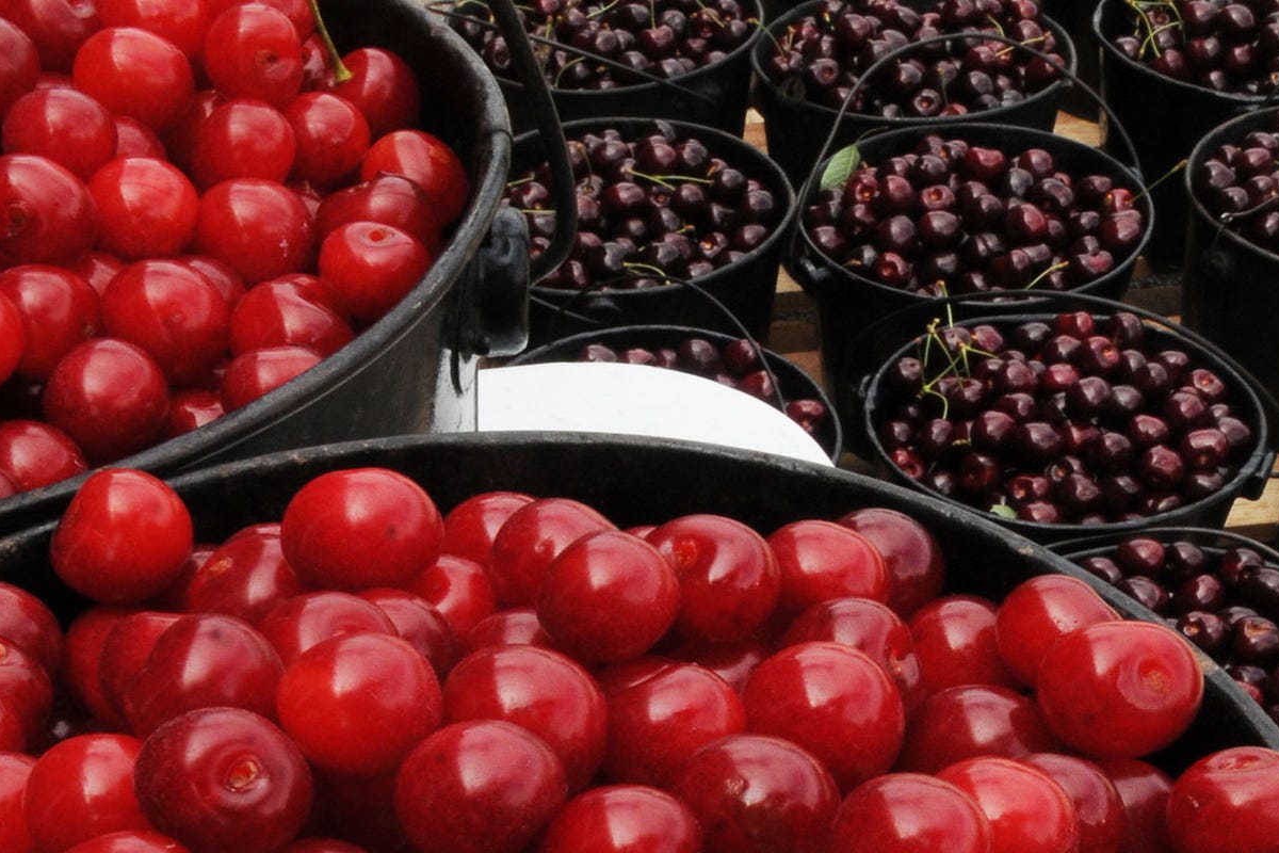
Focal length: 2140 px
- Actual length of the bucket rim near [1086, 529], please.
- Roughly 0.219 m.
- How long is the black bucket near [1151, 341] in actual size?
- close to 0.226 m
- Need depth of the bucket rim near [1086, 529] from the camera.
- About 1.113 m from the camera.
